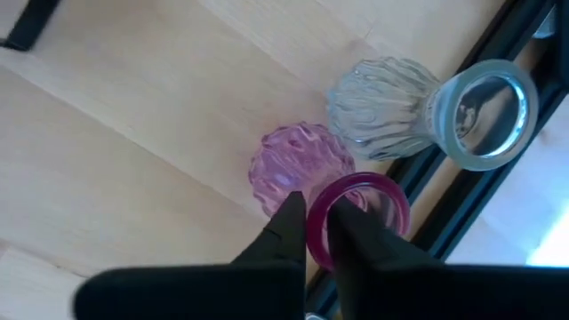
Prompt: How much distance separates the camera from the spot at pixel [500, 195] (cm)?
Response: 23.8 centimeters.

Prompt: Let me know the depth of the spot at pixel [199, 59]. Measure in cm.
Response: 17.7 centimeters.

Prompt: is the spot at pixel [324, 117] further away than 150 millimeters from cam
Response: Yes.

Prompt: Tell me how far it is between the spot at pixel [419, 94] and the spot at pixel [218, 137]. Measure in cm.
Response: 12.0 centimeters.

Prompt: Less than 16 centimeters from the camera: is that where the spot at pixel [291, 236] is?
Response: Yes.

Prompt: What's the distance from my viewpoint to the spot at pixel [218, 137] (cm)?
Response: 18.8 centimeters.

